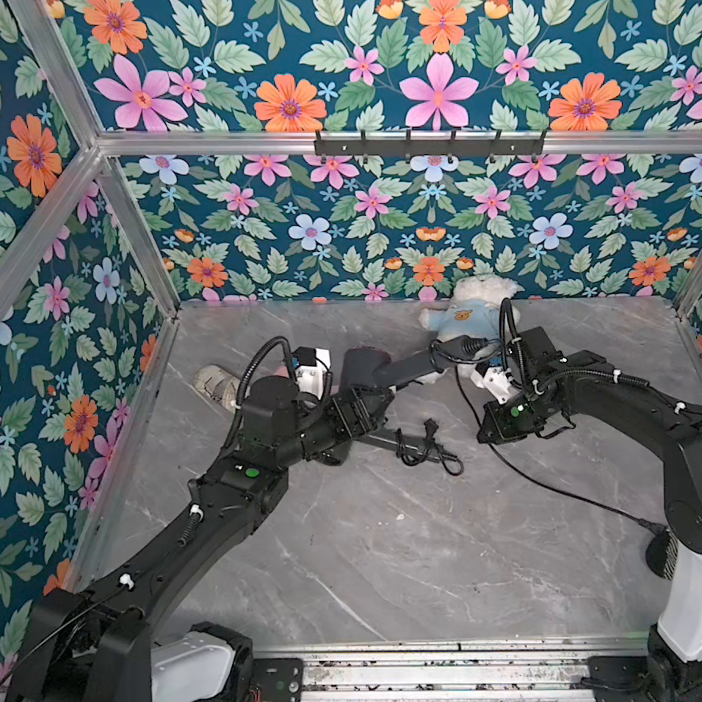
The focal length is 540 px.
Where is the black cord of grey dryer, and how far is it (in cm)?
(452, 465), 96.1 cm
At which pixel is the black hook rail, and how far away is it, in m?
(407, 148), 0.922 m
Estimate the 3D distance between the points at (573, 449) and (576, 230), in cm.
45.2
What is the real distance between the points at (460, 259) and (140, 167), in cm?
65.5
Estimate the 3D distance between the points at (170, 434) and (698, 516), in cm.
88.1
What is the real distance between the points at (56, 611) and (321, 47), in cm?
81.0
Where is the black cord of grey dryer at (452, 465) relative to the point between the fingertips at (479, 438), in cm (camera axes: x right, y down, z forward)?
-4.5, 5.1, 1.8
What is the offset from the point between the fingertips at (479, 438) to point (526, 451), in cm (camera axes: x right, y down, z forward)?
9.5, 3.2, 4.8
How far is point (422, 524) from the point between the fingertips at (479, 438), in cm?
17.7
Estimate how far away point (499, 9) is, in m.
0.796
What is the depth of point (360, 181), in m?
1.026
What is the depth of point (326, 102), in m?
0.909
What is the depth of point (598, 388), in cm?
65.3
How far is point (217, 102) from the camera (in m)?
0.906
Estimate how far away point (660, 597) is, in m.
0.833
